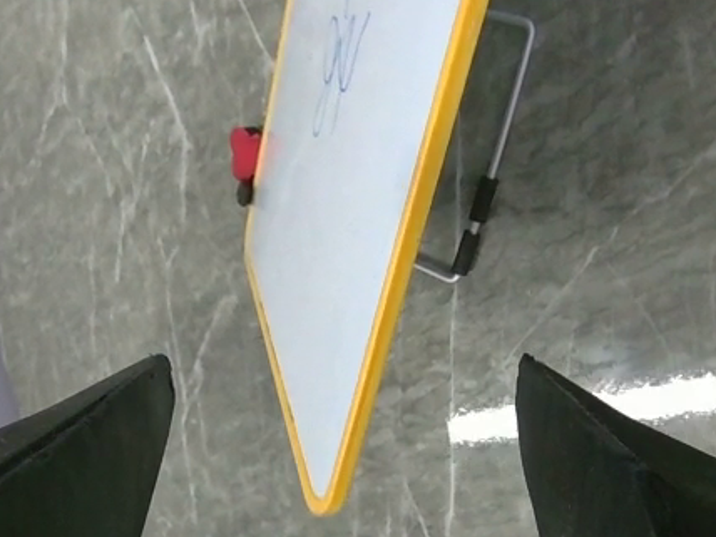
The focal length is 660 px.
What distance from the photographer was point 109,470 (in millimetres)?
111

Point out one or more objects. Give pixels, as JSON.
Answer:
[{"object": "wire stand", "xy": [485, 194]}]

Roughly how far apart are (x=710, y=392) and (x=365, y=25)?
0.24 metres

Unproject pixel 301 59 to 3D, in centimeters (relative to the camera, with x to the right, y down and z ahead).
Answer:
(-3.0, -11.2, 35.7)

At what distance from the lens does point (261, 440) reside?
1.782 feet

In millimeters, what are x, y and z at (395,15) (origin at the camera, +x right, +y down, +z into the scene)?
(12, -82, 216)

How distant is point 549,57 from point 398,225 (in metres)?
0.20

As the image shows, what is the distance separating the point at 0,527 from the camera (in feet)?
0.26

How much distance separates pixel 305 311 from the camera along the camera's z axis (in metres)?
0.28

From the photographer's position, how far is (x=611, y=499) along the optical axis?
8.9 cm

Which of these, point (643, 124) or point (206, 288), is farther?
point (206, 288)

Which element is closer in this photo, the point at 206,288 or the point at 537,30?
the point at 537,30

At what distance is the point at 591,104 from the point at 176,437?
1.562ft

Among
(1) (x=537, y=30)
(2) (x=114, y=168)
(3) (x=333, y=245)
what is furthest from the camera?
(2) (x=114, y=168)

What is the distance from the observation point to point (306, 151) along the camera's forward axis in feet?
1.04

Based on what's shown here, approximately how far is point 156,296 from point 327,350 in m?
0.40

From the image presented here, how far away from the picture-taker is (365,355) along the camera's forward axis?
20.5 cm

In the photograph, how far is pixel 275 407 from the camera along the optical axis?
20.68 inches
